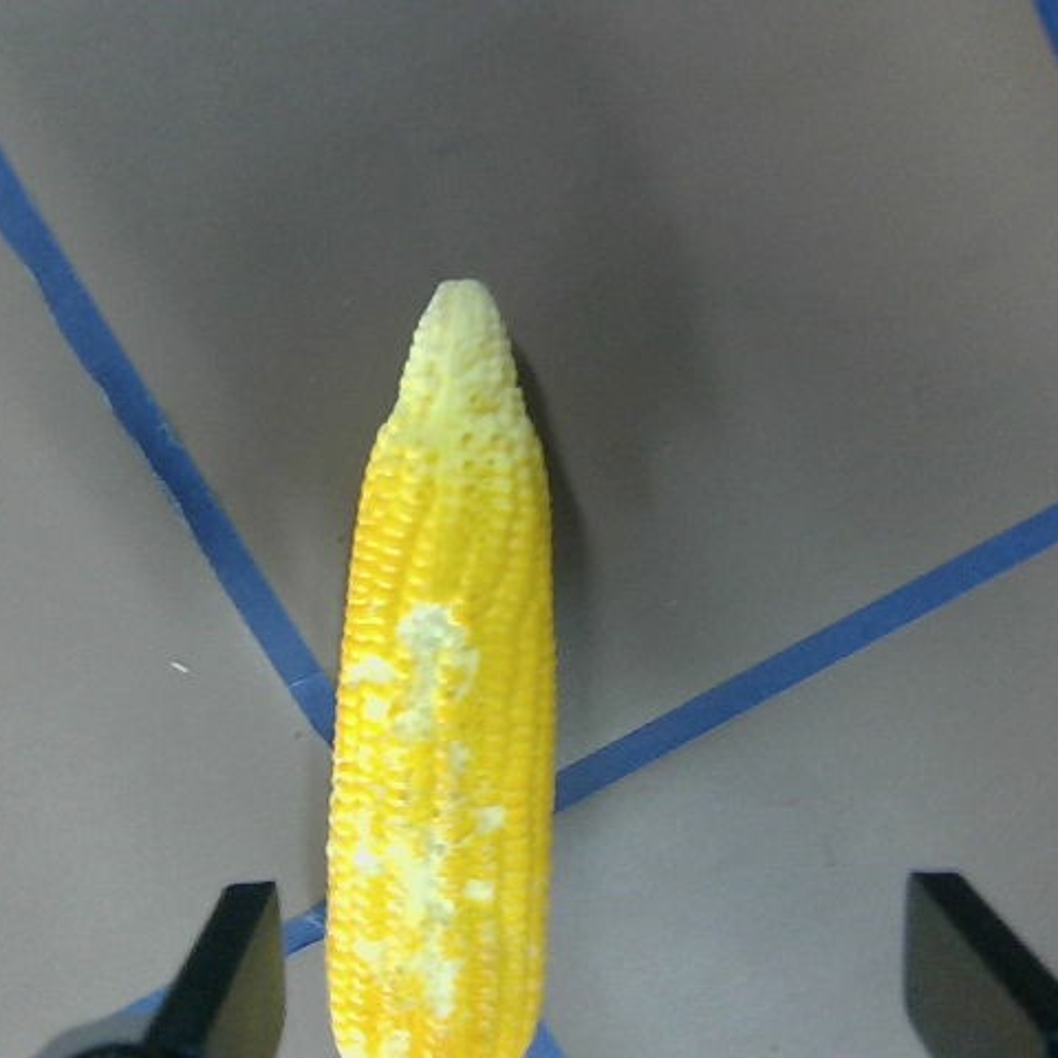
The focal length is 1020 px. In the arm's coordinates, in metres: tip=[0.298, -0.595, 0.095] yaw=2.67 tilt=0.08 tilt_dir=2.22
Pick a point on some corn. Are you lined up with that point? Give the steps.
Corn: at (446, 728)
Where the gripper would land: (544, 756)
Offset right in the image ≈ -0.020 m
Offset up in the image ≈ 0.009 m
Image right, in the arm's axes = (cos(yaw), sin(yaw)) = (cos(2.67), sin(2.67)) = (-0.891, 0.454)
Image up, in the arm's axes = (-sin(yaw), cos(yaw)) = (-0.454, -0.891)
Move = offset right * image right + offset up * image up = -0.020 * (-0.891, 0.454) + 0.009 * (-0.454, -0.891) = (0.014, -0.017) m
Goal = tip + move = (0.298, -0.595) + (0.014, -0.017) = (0.312, -0.612) m
Distance to move = sqrt(0.014^2 + (-0.017)^2) = 0.022 m
Lined up (within 0.02 m)? 0.022 >= 0.02, so no
